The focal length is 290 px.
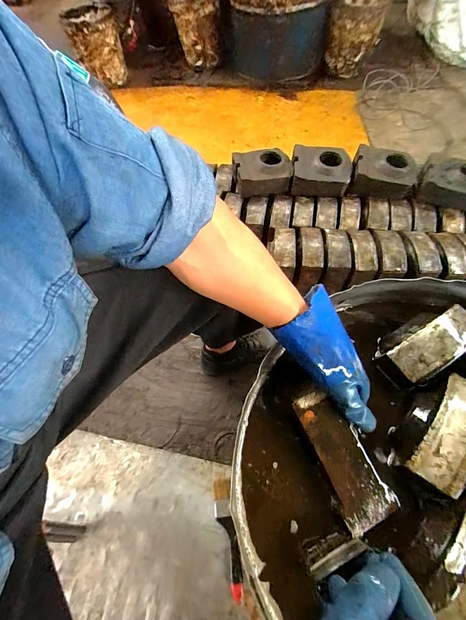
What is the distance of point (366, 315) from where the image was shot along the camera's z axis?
1.754 feet

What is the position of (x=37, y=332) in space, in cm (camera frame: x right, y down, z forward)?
(-14.5, 1.6, 21.3)

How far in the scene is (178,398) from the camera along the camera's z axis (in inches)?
31.42

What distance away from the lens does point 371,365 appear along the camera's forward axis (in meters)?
0.481

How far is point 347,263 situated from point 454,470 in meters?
0.572

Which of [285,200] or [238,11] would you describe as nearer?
[285,200]

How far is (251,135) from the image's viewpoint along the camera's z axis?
152.5 cm

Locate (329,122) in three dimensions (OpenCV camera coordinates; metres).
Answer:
(0.541, -1.058, 1.623)

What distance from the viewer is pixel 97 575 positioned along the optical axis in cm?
61.2

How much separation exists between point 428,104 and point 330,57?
65.8cm

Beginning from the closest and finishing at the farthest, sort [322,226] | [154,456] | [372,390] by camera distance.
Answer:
1. [372,390]
2. [154,456]
3. [322,226]

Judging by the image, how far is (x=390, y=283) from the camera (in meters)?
0.489

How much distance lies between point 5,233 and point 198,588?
0.737 meters

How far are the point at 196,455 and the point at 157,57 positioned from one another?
273.7 cm

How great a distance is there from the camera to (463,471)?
13.63 inches

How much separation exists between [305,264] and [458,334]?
0.458 metres

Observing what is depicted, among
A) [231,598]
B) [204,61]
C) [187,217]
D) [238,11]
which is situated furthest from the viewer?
[204,61]

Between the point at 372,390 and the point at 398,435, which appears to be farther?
the point at 372,390

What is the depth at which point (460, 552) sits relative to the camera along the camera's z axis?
30.4 centimetres

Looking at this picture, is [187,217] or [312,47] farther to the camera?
[312,47]

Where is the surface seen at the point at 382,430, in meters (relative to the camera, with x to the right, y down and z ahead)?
(0.222, 0.179, 0.429)

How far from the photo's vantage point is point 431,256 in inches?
31.68

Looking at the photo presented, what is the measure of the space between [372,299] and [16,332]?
0.524 meters
